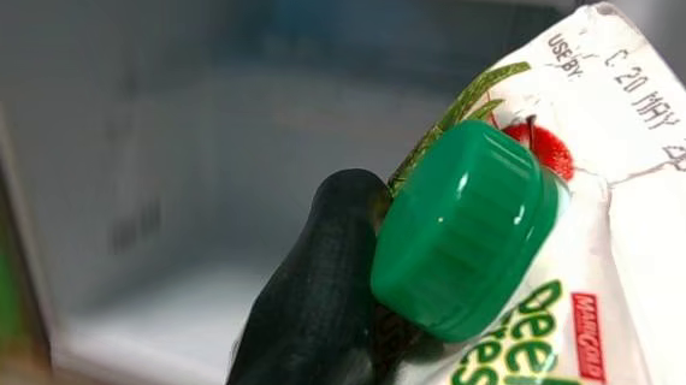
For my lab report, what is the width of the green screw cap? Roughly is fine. My estimate is 2 centimetres.
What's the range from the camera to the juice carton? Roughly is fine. The camera is 6 centimetres from the juice carton.
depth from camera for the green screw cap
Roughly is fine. 6 centimetres, roughly.
